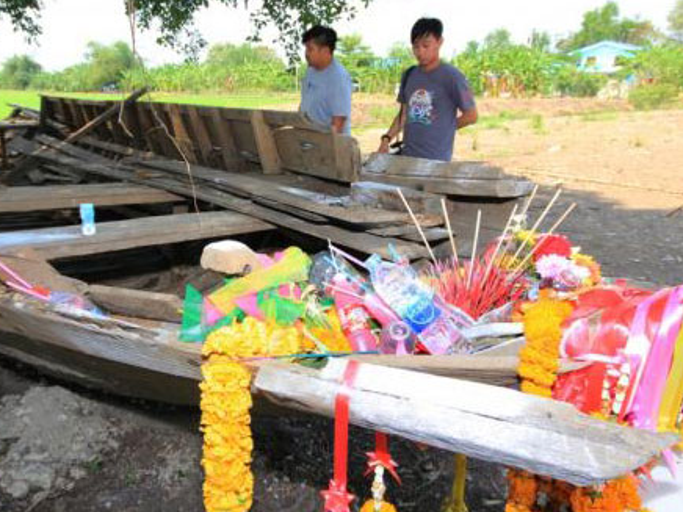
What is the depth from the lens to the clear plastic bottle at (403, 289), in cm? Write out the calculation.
Edges: (370, 257), (433, 323)
True size across the view ≈ 27.5 cm
Size in the image = √((433 - 370)² + (323 - 257)²) = 91 px
Focal length ≈ 580 px
Distance = focal length × true size / size in the image = 580 × 27.5 / 91 = 175.3 cm
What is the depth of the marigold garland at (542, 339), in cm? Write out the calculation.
Edges: (550, 295), (528, 393)
True size across the view ≈ 24.5 cm
Size in the image = √((550 - 528)² + (393 - 295)²) = 100 px
Distance = focal length × true size / size in the image = 580 × 24.5 / 100 = 142.1 cm
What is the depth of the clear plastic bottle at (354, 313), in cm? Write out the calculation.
Edges: (337, 275), (369, 352)
True size across the view ≈ 26.0 cm
Size in the image = √((369 - 337)² + (352 - 275)²) = 83 px
Distance = focal length × true size / size in the image = 580 × 26.0 / 83 = 181.7 cm
